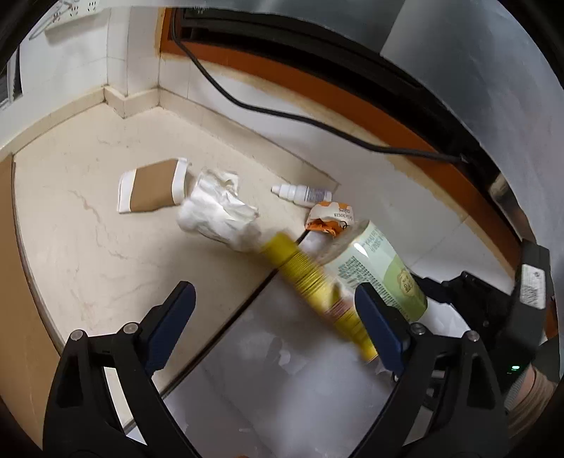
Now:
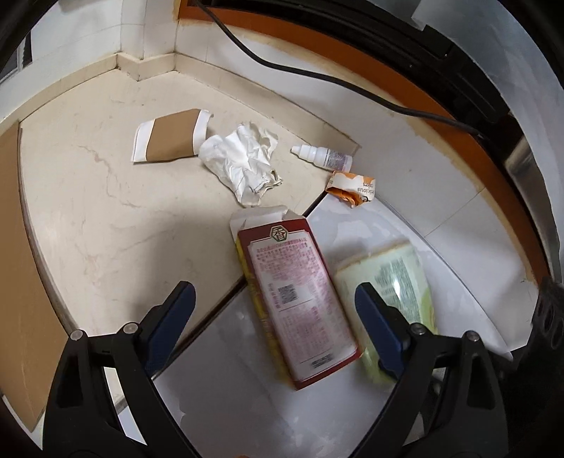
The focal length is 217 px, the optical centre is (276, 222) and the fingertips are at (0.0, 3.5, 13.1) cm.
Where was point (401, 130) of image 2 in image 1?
[380, 166]
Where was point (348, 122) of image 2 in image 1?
[326, 160]
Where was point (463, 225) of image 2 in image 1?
[448, 254]
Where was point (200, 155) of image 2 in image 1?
[181, 205]
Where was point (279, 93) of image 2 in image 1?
[258, 133]
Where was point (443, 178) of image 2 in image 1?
[426, 210]
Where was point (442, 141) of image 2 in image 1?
[423, 174]
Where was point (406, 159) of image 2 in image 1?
[387, 194]
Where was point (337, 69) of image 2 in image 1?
[312, 106]
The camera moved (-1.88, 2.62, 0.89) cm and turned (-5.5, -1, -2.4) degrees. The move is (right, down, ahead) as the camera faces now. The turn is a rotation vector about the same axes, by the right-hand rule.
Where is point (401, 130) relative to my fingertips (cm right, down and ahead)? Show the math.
In image 1: (380, 166)
Lens distortion: too large to triangulate
Depth by eye ~ 20.3 cm
Right of the camera ~ 14.3 cm
Down from the camera ~ -10.6 cm
From the fingertips = (right, down, depth) - fingertips = (14.3, -10.6, 20.3) - (0.0, 3.5, 13.1) = (14.3, -14.1, 7.2) cm
Would the fingertips close on that exact spot? no
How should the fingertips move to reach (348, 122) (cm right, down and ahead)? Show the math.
In image 1: (326, 160)
Lens distortion: too large to triangulate
Depth by eye ~ 24.2 cm
Right of the camera ~ 9.0 cm
Down from the camera ~ -12.6 cm
From the fingertips = (right, down, depth) - fingertips = (9.0, -12.6, 24.2) - (0.0, 3.5, 13.1) = (9.0, -16.1, 11.1) cm
Would the fingertips close on that exact spot? no
